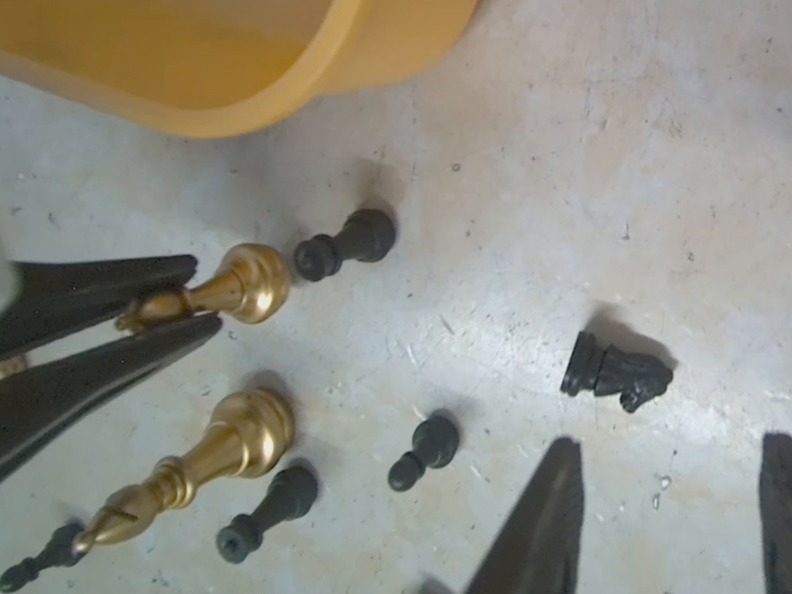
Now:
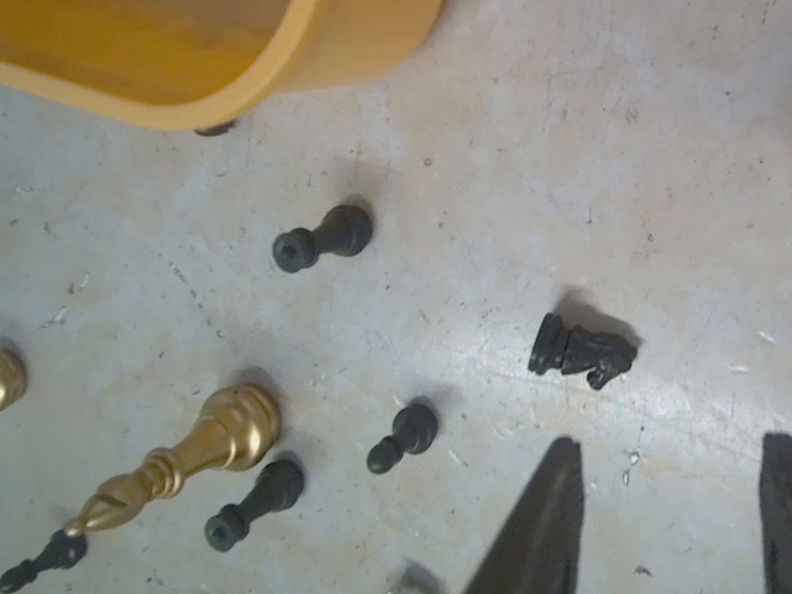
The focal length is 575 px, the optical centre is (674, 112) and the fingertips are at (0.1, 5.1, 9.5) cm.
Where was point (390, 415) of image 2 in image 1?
[409, 427]
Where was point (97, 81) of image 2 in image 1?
[112, 77]
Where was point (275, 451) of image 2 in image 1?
[288, 457]
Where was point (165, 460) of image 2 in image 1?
[177, 470]
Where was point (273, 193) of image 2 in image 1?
[290, 192]
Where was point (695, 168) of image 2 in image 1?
[742, 187]
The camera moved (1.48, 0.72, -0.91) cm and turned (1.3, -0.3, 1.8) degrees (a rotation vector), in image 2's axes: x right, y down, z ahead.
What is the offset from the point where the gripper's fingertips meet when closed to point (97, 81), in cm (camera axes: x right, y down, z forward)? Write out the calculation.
Match in image 1: (112, 77)
Lens distortion: small
Corrected for the turn = (112, 77) rotated by (-1.3, 0.3, -1.8) degrees = (118, 108)
Parallax in y = 108 − 81 = 27 px
Pixels from centre = 108 − 112 = -4 px
Depth = (focal length × move down − pixels from centre × move ahead) ÷ parallax = (575 × 0.72 − (-4) × (-0.91)) ÷ 27 = (414 − 3.64) ÷ 27 = 410.36 ÷ 27 = 15.2 cm
Right of the camera = (x − centre x) × depth ÷ focal length = (97 − 674) × 15.2 ÷ 575 = -15.3 cm
Down from the camera = (y − centre y) × depth ÷ focal length = (81 − 112) × 15.2 ÷ 575 = -0.8 cm
Offset = (right, down, depth) − fingertips = (-15.3, -0.8, 15.2) − (0.1, 5.1, 9.5) = (-15.4, -5.9, 5.7) cm
Would the fingertips close on that exact spot? no
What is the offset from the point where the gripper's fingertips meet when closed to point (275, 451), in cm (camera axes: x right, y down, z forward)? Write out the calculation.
Match in image 1: (288, 457)
Lens distortion: small
Corrected for the turn = (288, 457) rotated by (-1.3, 0.3, -1.8) degrees = (298, 486)
Parallax in y = 486 − 451 = 35 px
Pixels from centre = 486 − 112 = 374 px
Depth = (focal length × move down − pixels from centre × move ahead) ÷ parallax = (575 × 0.72 − 374 × (-0.91)) ÷ 35 = (414 − (-340.34)) ÷ 35 = 754.34 ÷ 35 = 21.6 cm
Right of the camera ≈ -15.1 cm
Down from the camera ≈ 11.9 cm
Offset = (right, down, depth) − fingertips = (-15.1, 11.9, 21.6) − (0.1, 5.1, 9.5) = (-15.2, 6.8, 12.1) cm
Would the fingertips close on that exact spot? no
